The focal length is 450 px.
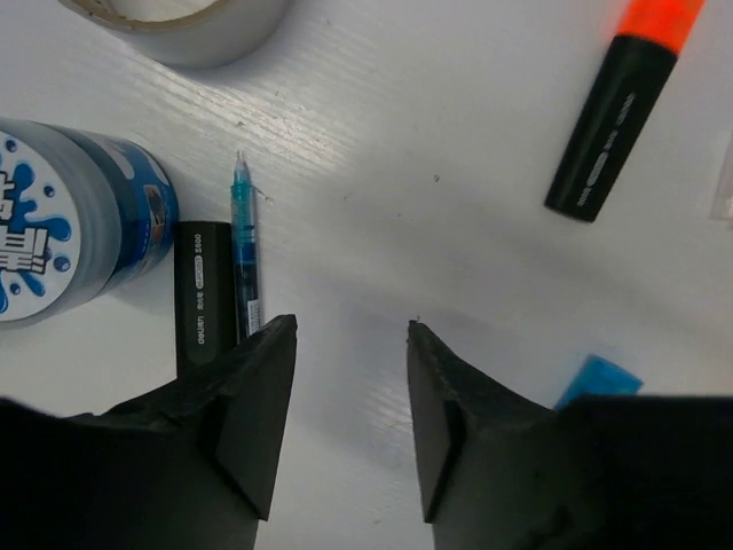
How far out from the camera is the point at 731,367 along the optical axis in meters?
0.223

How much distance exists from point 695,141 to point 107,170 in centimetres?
23.9

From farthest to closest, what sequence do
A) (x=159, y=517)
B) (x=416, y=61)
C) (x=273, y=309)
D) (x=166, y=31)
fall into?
(x=273, y=309) → (x=416, y=61) → (x=166, y=31) → (x=159, y=517)

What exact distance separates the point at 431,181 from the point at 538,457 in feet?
0.544

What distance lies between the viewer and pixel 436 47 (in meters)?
0.186

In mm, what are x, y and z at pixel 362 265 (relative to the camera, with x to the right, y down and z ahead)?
(-2, -6, 205)

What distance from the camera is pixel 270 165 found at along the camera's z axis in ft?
0.638

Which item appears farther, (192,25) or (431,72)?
(431,72)

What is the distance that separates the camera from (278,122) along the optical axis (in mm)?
191

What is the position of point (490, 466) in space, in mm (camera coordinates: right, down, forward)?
(15, 22, 53)

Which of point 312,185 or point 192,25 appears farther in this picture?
point 312,185

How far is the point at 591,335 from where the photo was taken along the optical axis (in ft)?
0.711

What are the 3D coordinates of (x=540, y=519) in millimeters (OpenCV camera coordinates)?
(18, 24, 45)

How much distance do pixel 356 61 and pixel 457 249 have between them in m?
0.091

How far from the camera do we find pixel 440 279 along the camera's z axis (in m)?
0.208

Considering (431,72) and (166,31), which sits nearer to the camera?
(166,31)

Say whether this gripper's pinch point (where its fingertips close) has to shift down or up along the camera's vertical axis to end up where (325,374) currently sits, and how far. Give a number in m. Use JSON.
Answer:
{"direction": "down", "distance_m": 0.029}

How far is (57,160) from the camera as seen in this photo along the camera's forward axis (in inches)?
5.00

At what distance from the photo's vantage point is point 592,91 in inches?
7.33

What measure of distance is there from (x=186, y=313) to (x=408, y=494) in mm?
144

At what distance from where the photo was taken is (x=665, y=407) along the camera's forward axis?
0.110 ft

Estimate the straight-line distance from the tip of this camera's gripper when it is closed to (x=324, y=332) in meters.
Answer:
0.064

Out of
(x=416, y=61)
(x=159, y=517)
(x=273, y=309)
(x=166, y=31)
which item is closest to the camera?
(x=159, y=517)

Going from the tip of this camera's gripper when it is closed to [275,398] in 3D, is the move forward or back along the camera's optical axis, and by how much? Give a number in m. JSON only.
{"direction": "back", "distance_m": 0.023}

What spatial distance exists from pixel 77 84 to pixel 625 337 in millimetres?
272

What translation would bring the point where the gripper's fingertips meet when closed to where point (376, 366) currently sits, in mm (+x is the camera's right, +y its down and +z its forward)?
(11, 25, 67)

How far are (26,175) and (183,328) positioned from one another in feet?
0.285
